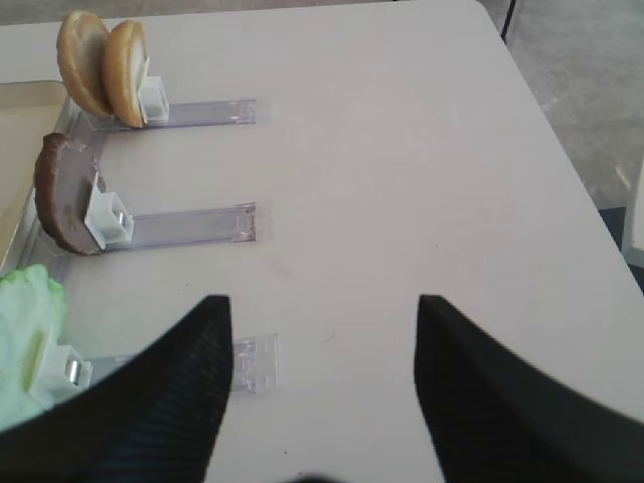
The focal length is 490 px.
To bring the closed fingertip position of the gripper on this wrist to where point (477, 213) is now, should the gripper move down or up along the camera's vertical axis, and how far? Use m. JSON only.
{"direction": "up", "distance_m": 0.036}

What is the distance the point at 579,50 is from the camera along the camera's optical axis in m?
2.031

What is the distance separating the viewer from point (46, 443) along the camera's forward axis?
6.0cm

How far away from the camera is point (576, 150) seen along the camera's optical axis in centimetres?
165.8

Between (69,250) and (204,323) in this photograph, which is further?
(69,250)

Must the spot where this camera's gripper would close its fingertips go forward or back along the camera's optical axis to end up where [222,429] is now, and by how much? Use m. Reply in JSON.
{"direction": "forward", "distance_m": 0.189}

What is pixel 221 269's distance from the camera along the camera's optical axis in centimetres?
38.7

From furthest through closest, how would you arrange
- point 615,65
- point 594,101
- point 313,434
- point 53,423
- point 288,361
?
point 615,65, point 594,101, point 288,361, point 313,434, point 53,423

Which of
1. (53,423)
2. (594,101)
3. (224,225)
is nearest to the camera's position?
(53,423)

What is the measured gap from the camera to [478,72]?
1.778 feet

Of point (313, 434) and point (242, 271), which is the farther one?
point (242, 271)

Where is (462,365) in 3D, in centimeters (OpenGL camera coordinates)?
(2.5, -2.5, -8.8)

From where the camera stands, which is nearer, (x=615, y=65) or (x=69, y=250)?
(x=69, y=250)

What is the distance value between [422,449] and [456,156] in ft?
0.867

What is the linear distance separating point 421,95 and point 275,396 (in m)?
0.345

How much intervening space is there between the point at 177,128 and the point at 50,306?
23.2 centimetres

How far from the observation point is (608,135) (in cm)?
170.7

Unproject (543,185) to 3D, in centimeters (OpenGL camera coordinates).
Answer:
(19.4, 3.6, -43.7)

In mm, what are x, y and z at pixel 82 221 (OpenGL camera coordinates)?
(-178, 3, -363)

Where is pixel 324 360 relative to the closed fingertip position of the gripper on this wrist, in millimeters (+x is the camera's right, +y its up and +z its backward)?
(0, -68, -216)

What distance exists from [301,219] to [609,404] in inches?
10.06

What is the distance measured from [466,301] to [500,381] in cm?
29.9

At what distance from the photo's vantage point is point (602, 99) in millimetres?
1831

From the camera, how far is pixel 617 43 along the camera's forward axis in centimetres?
206.6

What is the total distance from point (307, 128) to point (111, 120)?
197 mm

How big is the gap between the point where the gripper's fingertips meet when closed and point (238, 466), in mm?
218

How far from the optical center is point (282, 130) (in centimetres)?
48.9
